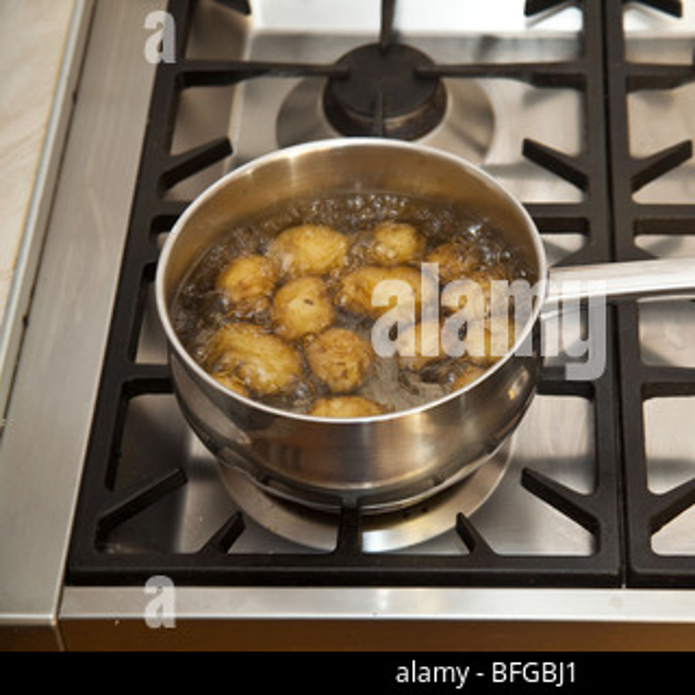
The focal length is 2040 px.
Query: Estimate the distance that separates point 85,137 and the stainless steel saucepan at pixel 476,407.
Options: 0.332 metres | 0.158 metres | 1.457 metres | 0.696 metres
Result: 0.332 metres
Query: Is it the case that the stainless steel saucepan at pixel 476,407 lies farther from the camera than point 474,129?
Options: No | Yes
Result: No
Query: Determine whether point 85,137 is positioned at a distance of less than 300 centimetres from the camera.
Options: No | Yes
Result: Yes
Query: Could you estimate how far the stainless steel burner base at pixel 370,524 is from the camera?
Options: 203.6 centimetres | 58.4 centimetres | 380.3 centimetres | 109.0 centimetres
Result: 109.0 centimetres
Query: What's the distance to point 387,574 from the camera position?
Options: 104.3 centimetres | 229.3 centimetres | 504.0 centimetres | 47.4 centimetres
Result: 104.3 centimetres
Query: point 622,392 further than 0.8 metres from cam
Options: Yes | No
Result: Yes
